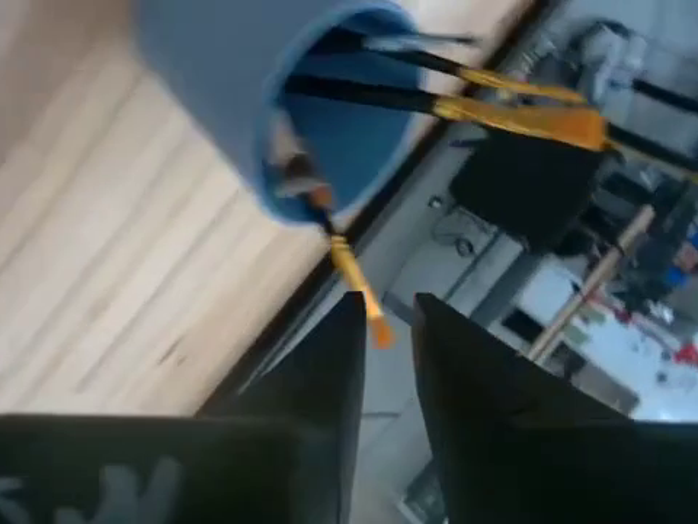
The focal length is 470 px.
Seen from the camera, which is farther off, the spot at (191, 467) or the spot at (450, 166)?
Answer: That would be the spot at (450, 166).
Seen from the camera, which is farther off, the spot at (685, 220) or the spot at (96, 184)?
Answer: That would be the spot at (685, 220).
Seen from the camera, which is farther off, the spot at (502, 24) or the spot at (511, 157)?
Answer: That would be the spot at (511, 157).
